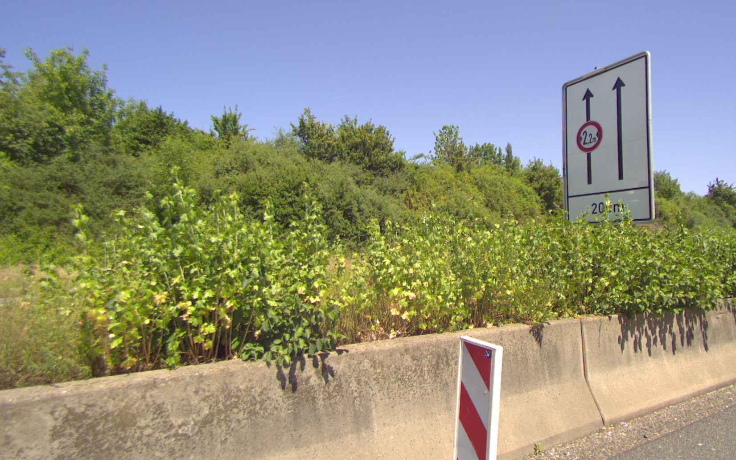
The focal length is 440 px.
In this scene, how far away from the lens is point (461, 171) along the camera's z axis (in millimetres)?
35073

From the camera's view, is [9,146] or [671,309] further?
[9,146]

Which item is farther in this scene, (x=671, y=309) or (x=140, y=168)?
(x=140, y=168)

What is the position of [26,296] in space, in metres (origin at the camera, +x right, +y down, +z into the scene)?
(-2.13, 0.40, 2.85)

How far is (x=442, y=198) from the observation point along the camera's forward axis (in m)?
32.7

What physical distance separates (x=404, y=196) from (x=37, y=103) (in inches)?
858

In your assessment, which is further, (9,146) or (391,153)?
(391,153)

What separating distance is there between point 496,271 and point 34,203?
78.1ft

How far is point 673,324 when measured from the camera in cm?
428

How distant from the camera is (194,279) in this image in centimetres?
228

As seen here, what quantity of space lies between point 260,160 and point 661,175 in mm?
53986

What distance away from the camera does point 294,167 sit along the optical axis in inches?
1059

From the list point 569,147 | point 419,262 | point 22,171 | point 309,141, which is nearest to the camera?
point 419,262

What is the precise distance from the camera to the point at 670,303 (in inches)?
167

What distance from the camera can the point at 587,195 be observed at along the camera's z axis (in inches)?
231

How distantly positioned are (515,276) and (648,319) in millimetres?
1585

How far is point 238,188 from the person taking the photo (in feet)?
86.3

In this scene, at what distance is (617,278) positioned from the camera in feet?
13.3

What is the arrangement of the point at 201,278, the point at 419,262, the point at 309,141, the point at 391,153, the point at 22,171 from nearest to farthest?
the point at 201,278
the point at 419,262
the point at 22,171
the point at 309,141
the point at 391,153

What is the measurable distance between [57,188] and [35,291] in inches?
916

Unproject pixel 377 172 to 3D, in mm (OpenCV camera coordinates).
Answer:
(725, -4186, 33156)

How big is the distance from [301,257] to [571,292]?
2.61m

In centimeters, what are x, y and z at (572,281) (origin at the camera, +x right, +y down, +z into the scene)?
(185, 45, 388)
